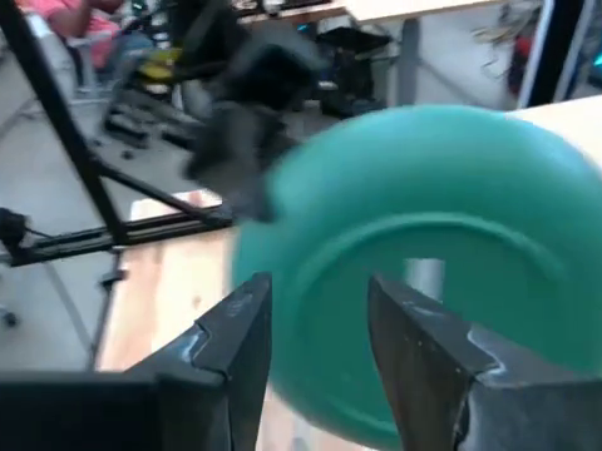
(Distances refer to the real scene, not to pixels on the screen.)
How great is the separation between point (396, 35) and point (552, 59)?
924mm

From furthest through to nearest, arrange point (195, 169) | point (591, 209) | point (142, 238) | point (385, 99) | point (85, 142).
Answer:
point (385, 99), point (142, 238), point (85, 142), point (195, 169), point (591, 209)

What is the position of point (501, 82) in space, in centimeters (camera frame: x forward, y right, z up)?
(278.1, 134.2, 96.8)

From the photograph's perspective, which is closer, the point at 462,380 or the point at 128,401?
the point at 128,401

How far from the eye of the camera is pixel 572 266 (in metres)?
0.192

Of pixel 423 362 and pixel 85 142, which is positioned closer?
pixel 423 362

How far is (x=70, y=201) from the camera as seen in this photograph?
7.777 feet

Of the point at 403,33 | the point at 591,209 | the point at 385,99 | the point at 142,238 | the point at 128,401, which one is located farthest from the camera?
the point at 385,99

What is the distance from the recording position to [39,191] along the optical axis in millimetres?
2493

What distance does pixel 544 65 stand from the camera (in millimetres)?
1749

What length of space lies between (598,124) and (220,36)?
1188 mm

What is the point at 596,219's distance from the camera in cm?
18.6

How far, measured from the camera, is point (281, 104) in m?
0.284

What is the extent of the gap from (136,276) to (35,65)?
1.439 ft

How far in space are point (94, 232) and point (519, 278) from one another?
0.979 metres

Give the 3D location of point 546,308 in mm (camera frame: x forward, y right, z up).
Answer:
(201, 118, -40)

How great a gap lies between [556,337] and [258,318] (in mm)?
184

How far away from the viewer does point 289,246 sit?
0.203m

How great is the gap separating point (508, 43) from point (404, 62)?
54.90 inches

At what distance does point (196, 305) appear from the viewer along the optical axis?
2.560 ft

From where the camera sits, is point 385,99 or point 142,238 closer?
point 142,238

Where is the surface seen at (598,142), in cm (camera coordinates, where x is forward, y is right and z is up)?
(105.4, 75.0, 21.1)

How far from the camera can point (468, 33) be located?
3.541 m
